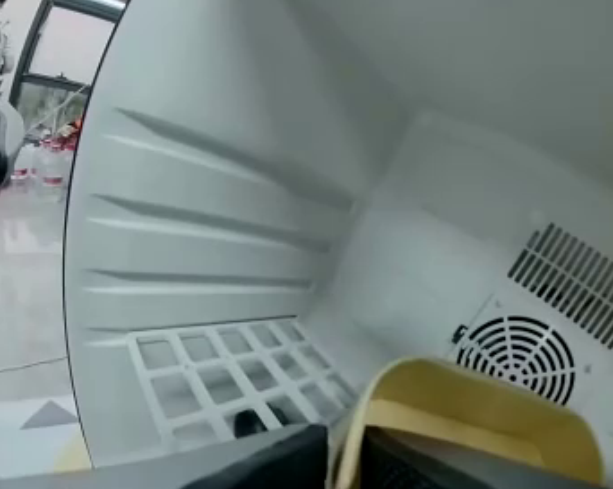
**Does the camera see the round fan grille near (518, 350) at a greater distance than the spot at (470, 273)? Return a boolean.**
false

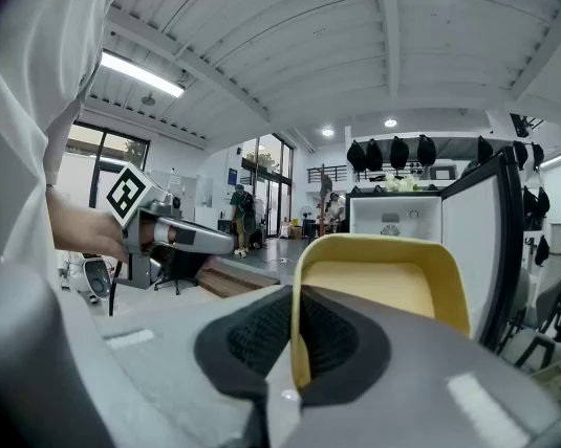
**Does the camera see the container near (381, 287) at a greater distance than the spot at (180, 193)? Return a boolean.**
false

